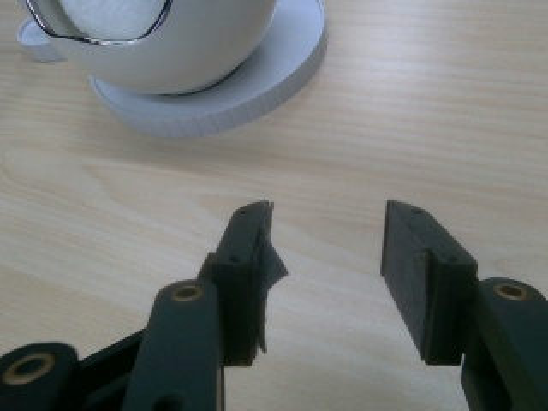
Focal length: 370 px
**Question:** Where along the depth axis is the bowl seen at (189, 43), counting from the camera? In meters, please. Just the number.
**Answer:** 0.177

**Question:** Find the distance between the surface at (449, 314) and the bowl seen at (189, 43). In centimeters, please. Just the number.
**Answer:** 16.2

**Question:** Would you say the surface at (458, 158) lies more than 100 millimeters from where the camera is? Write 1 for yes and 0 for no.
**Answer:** 1

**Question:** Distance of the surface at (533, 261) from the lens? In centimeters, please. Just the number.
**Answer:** 15.3

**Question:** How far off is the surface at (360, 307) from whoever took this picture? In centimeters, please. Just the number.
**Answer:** 15.9

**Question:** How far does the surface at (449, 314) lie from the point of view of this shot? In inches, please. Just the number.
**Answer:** 2.8

